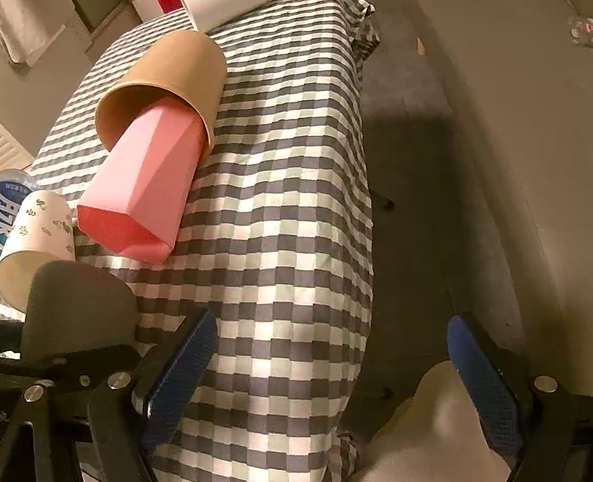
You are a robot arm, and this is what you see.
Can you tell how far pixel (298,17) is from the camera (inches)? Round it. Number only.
12
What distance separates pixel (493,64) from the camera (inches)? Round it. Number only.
19
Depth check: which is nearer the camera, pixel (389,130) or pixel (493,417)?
pixel (493,417)
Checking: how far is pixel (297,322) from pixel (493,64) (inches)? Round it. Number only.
24
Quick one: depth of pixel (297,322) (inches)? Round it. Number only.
6
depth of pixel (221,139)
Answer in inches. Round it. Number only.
9
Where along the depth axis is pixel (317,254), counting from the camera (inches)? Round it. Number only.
7
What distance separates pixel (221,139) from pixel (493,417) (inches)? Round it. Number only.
9
